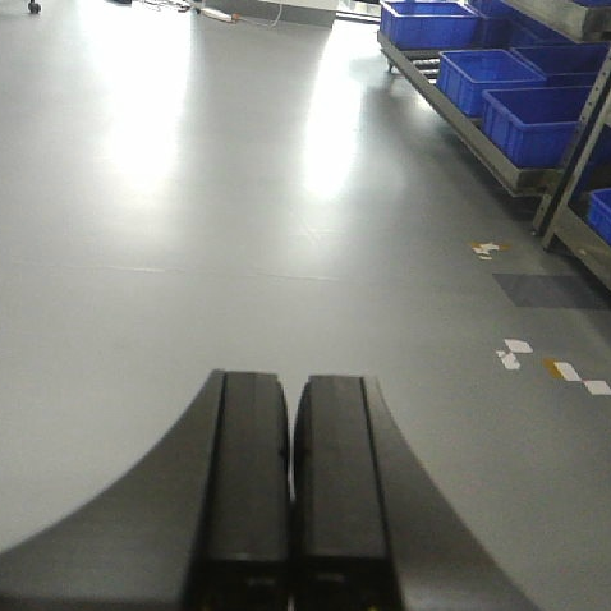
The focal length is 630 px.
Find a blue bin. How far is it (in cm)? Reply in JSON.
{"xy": [479, 67], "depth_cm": 297.1}
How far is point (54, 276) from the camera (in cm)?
172.7
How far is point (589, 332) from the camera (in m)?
1.895
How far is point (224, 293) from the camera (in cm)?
178.4
